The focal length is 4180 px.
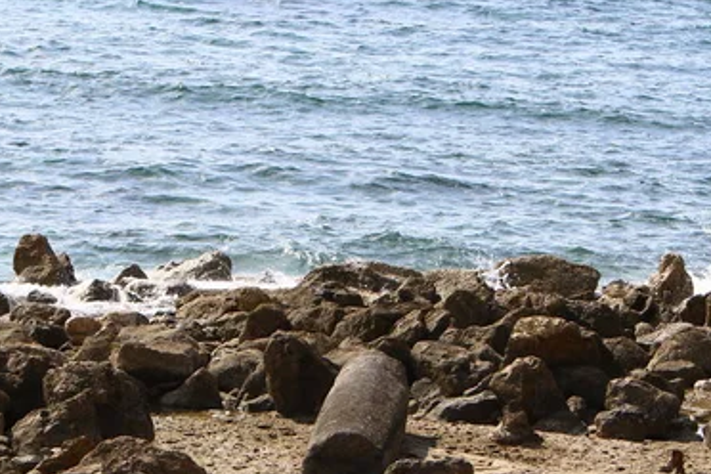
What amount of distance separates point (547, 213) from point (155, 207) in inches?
185

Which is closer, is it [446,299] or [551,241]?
[446,299]

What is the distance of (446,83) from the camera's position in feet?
203

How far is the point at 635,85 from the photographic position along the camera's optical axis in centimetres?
6389

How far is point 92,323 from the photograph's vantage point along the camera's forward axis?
34.3m

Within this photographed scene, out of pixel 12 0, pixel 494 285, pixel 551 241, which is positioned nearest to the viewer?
pixel 494 285

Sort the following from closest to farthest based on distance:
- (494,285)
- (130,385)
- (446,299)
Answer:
(130,385) < (446,299) < (494,285)

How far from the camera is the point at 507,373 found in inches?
1149

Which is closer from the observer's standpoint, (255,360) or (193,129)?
(255,360)

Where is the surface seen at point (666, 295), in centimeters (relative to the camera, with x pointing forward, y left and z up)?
(3881, -288, -54)

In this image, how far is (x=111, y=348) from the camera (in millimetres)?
31016

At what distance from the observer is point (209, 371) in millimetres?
30130

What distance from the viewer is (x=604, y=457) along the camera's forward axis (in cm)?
2730

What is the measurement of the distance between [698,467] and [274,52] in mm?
38919

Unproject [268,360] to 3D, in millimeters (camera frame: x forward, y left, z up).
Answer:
(29141, 606, -859)

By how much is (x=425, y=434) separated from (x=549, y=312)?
14.7ft

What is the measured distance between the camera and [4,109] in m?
56.6

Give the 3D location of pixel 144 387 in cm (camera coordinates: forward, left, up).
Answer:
(2924, 148, -105)

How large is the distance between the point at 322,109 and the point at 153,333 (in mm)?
26770

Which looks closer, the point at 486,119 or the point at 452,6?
the point at 486,119

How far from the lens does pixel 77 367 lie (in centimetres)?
2744

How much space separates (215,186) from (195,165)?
1559 millimetres

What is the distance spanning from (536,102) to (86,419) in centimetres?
3431
